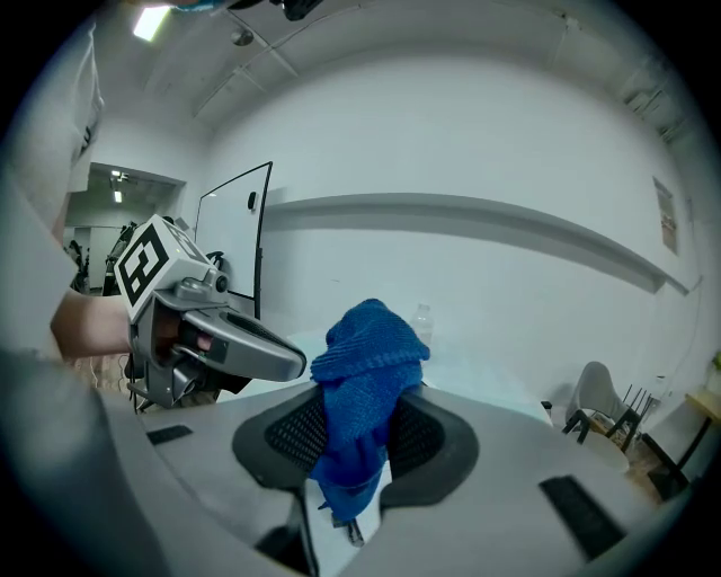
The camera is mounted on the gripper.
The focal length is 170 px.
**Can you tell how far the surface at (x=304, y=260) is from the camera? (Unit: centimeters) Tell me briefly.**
Roughly 117.4 cm from the viewpoint.

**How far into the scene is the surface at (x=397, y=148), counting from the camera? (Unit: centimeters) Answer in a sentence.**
The depth is 74.6 cm.

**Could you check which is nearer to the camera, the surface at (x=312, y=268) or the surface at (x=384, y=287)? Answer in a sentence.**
The surface at (x=384, y=287) is closer to the camera.

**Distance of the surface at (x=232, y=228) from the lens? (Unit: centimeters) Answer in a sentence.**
That's 99.9 cm.

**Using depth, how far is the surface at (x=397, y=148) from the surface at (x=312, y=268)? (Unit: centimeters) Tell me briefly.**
Around 90.8 cm.

